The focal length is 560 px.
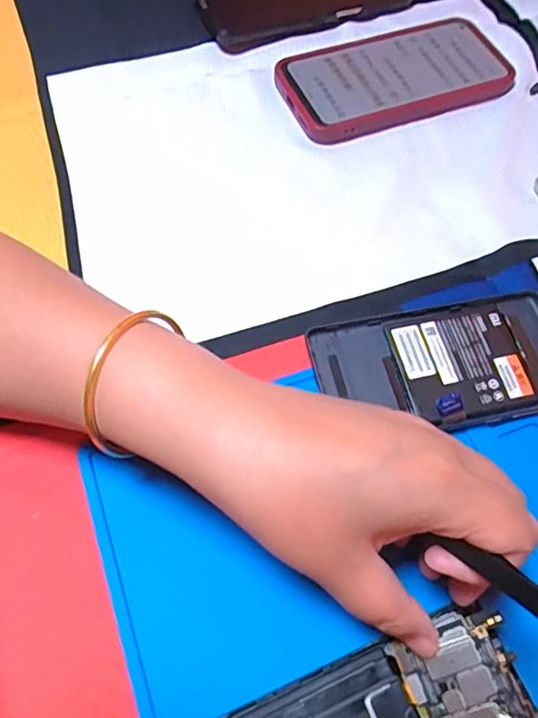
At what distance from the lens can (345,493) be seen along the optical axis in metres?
0.20

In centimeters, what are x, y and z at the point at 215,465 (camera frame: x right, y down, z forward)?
(-1.9, 3.8, 19.9)

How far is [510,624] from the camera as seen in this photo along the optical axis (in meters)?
0.25

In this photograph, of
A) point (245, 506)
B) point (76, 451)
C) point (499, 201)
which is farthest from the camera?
point (499, 201)

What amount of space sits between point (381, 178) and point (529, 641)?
27.5 cm

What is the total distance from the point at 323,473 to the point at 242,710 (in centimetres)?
11.1

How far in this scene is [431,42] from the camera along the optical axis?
40.8cm

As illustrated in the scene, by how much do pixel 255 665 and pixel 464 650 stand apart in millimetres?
86

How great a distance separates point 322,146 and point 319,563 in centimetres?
27.9

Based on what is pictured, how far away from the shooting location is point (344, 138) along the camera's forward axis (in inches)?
14.90

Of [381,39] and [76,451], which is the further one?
[381,39]

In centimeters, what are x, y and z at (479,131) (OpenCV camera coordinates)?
(14.5, -15.7, 38.8)

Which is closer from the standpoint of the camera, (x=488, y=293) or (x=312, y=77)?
(x=488, y=293)

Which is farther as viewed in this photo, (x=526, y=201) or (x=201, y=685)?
(x=526, y=201)

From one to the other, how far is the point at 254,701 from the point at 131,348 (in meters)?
0.15

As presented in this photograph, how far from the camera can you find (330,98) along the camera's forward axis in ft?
1.25

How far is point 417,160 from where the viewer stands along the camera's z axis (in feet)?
1.23

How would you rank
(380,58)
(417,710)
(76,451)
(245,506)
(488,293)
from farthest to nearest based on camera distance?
(380,58) → (488,293) → (76,451) → (417,710) → (245,506)

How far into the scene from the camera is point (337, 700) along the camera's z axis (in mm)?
231

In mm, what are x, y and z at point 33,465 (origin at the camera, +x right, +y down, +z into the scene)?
(-115, 52, 274)

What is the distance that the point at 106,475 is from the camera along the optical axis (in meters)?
0.27

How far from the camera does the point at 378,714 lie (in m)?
0.23

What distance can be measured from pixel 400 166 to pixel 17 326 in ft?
0.87
